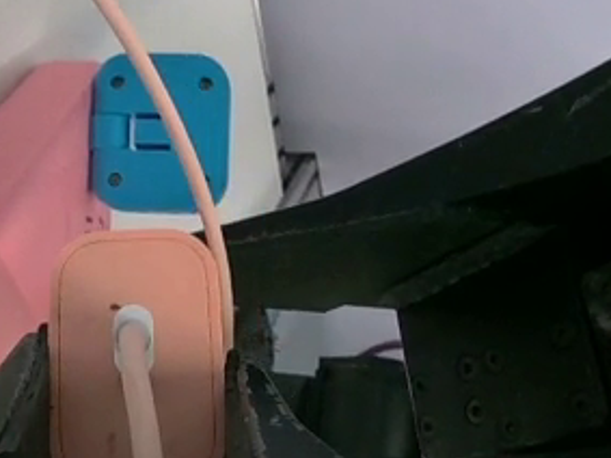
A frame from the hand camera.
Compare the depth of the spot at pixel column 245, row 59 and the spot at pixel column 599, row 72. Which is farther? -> The spot at pixel column 245, row 59.
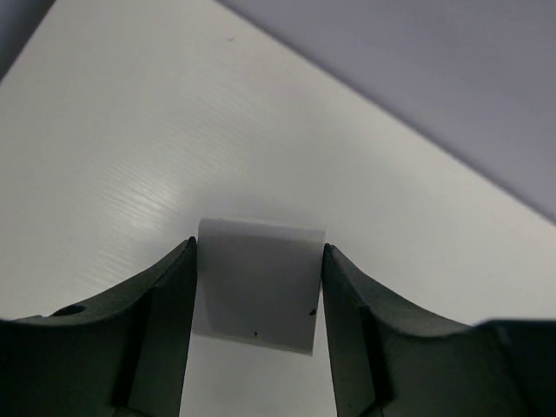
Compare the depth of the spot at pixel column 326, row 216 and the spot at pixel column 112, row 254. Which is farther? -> The spot at pixel column 326, row 216.
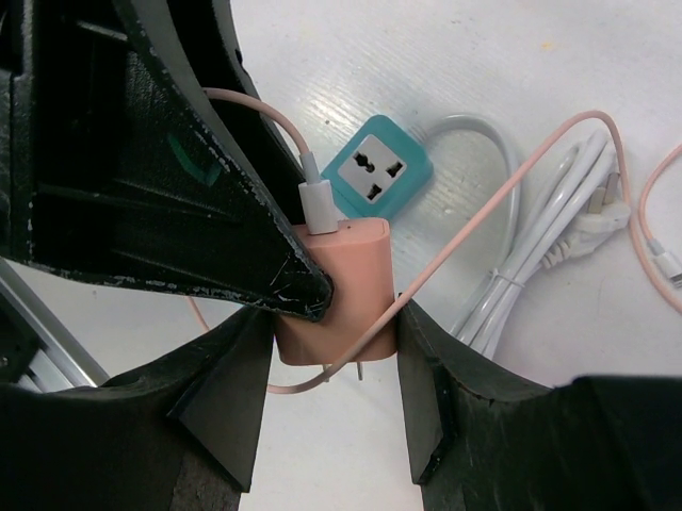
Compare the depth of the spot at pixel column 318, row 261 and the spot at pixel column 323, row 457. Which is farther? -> The spot at pixel column 323, row 457.
